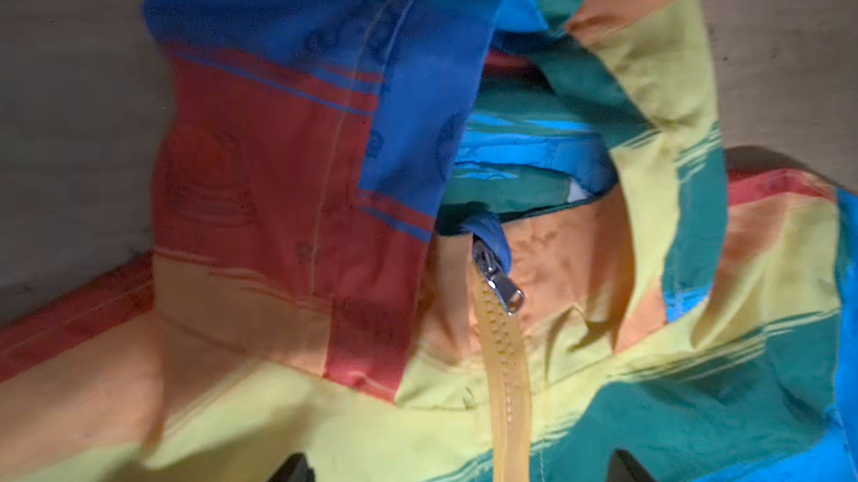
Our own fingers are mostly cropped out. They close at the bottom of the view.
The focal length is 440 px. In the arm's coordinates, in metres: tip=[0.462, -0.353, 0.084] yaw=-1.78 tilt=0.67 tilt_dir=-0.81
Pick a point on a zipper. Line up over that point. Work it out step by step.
Zipper: at (497, 296)
Where the gripper would land: (385, 404)
Error right in the image ≈ 0.043 m
Error up in the image ≈ 0.029 m
Image right, in the arm's axes = (cos(yaw), sin(yaw)) = (cos(-1.78), sin(-1.78)) = (-0.208, -0.978)
Image up, in the arm's axes = (-sin(yaw), cos(yaw)) = (0.978, -0.208)
Move = error right × image right + error up × image up = 0.043 × (-0.208, -0.978) + 0.029 × (0.978, -0.208) = (0.019, -0.048) m
Target = tip + move = (0.462, -0.353) + (0.019, -0.048) = (0.481, -0.401) m
Distance to move = √(0.019² + (-0.048)²) = 0.052 m
Lined up before the move (within 0.02 m)? 0.052 ≥ 0.02, so no
